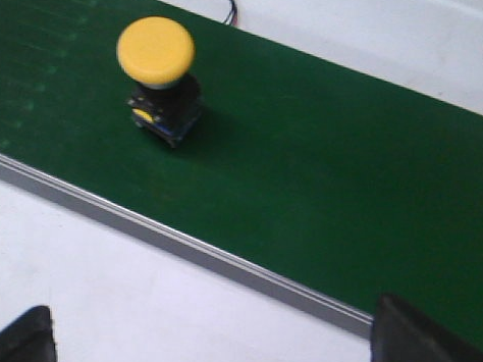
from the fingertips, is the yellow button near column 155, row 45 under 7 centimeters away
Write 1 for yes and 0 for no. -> 0
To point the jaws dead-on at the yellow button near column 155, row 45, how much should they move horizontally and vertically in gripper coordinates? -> left 3.0 centimeters, then up 5.6 centimeters
